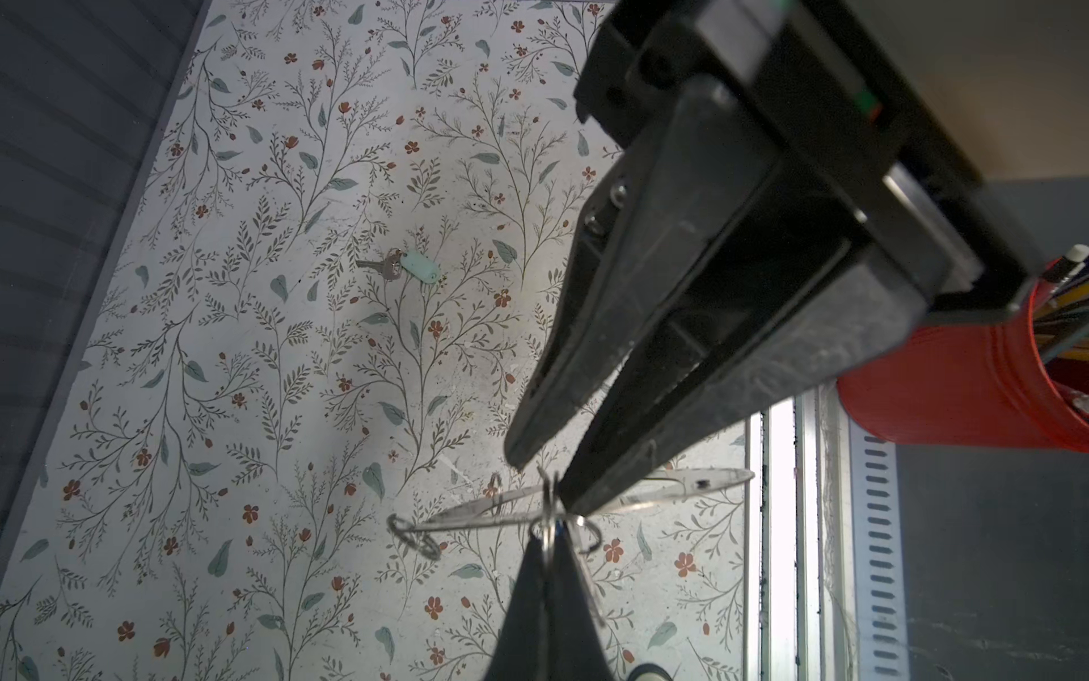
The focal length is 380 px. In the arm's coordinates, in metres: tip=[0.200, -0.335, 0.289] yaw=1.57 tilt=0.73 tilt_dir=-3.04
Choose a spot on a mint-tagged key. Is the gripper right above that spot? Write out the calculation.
Mint-tagged key: at (410, 263)
Spot straight below the gripper: (568, 477)
Error right in the image ≈ -0.165 m
Error up in the image ≈ 0.207 m
Image right, in the arm's axes = (cos(yaw), sin(yaw)) = (cos(1.57), sin(1.57)) = (0.001, 1.000)
Image up, in the arm's axes = (-sin(yaw), cos(yaw)) = (-1.000, 0.001)
Move = error right · image right + error up · image up = -0.165 · (0.001, 1.000) + 0.207 · (-1.000, 0.001) = (-0.207, -0.165) m
Goal = tip + move = (0.200, -0.335) + (-0.207, -0.165) = (-0.007, -0.500) m
Length of the move = √((-0.207)² + (-0.165)²) = 0.265 m
Lined up (within 0.02 m)? 0.265 ≥ 0.02, so no
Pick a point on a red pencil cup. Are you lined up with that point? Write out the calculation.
Red pencil cup: at (973, 378)
Spot straight below the gripper: (568, 477)
Error right in the image ≈ 0.264 m
Error up in the image ≈ 0.062 m
Image right, in the arm's axes = (cos(yaw), sin(yaw)) = (cos(1.57), sin(1.57)) = (0.001, 1.000)
Image up, in the arm's axes = (-sin(yaw), cos(yaw)) = (-1.000, 0.001)
Move = error right · image right + error up · image up = 0.264 · (0.001, 1.000) + 0.062 · (-1.000, 0.001) = (-0.062, 0.264) m
Goal = tip + move = (0.200, -0.335) + (-0.062, 0.264) = (0.138, -0.071) m
Length of the move = √((-0.062)² + 0.264²) = 0.271 m
Lined up (within 0.02 m)? 0.271 ≥ 0.02, so no
